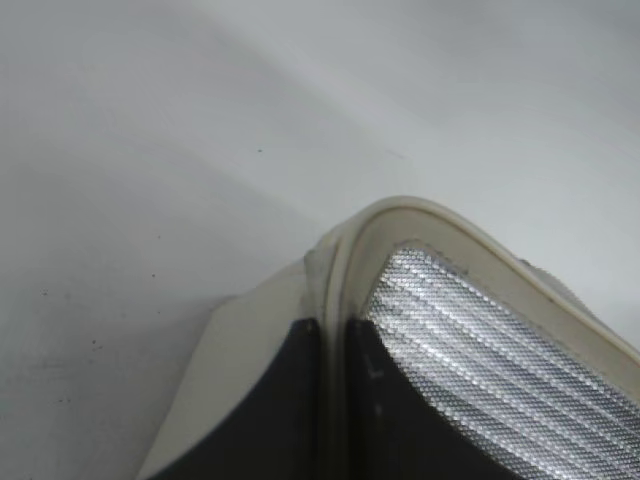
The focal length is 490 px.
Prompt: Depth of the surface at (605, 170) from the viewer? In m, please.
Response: roughly 0.417 m

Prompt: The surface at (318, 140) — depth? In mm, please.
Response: roughly 320 mm

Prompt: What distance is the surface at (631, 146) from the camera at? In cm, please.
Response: roughly 44.0 cm

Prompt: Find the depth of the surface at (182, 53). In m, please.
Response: roughly 0.304 m

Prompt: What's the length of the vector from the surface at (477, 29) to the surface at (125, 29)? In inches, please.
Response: roughly 11.0 in

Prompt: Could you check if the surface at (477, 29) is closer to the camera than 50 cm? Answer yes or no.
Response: yes

